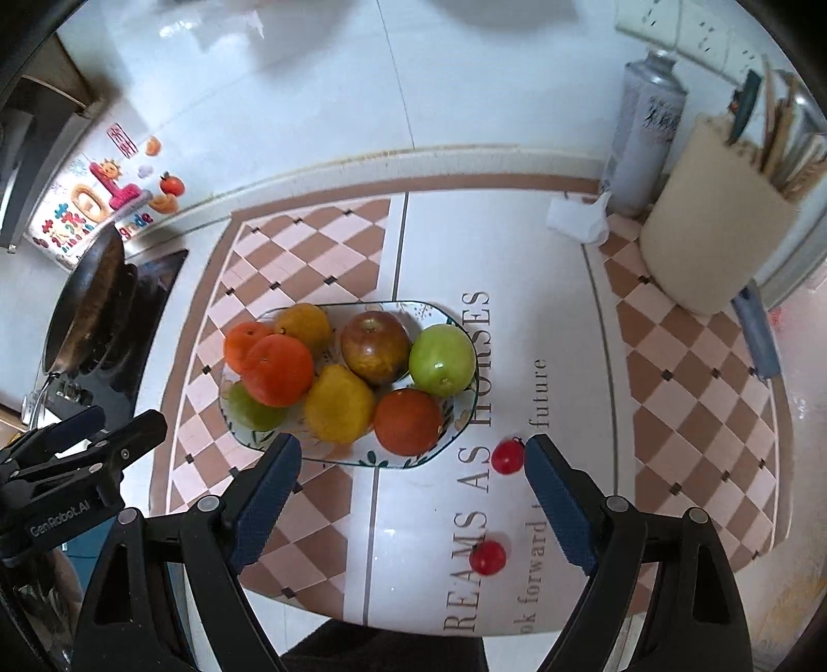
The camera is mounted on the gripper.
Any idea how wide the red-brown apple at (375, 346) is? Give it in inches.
Looks like 2.3 inches.

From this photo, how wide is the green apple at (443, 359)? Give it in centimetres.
roughly 5.3 centimetres

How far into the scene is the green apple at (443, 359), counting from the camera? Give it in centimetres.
I'd estimate 24.1 centimetres.

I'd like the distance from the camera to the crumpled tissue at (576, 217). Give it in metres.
That's 0.337 metres.

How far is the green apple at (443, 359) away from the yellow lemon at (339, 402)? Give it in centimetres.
8.7 centimetres or so.

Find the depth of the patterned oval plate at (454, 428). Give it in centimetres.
It's about 25.8 centimetres away.

